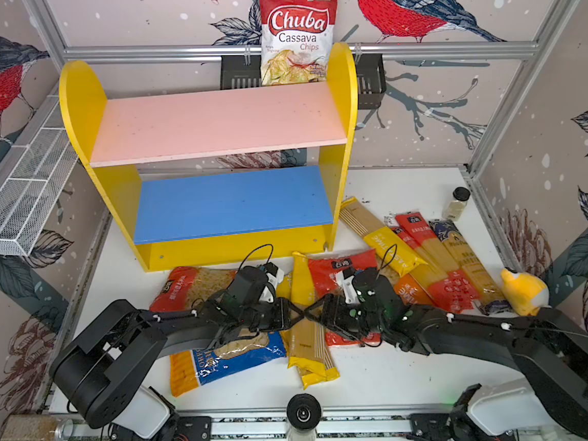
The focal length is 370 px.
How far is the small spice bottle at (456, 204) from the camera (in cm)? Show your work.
Endpoints: (447, 220), (466, 188)
Actual span ≈ 10.5 cm
Span in pixels = sqrt((466 - 447)^2 + (220 - 188)^2) = 37 px
Distance = focal length * actual span / span in pixels = 370 * 10.5 / 37 = 105.0 cm
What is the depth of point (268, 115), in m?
0.772
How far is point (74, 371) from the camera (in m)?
0.449
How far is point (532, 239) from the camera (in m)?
0.999
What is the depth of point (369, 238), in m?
1.000
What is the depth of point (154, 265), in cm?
99.9
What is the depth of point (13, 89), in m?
0.807
